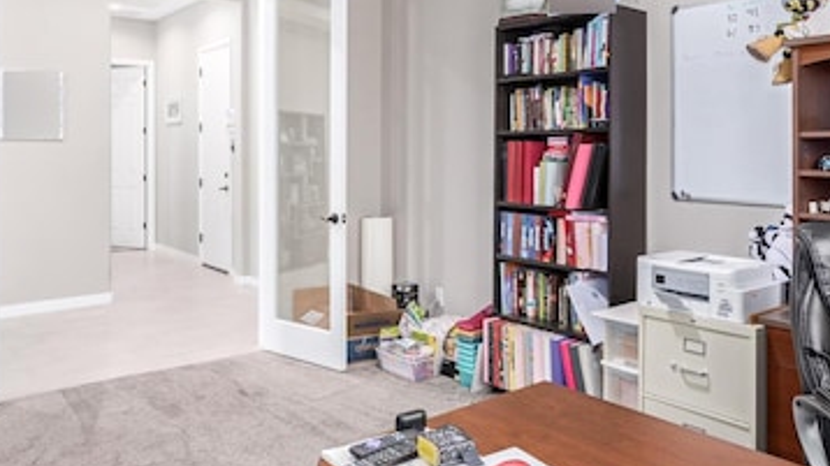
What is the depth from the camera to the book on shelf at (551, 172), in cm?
356.4
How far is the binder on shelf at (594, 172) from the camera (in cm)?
335.7
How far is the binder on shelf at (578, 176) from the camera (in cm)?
338.3
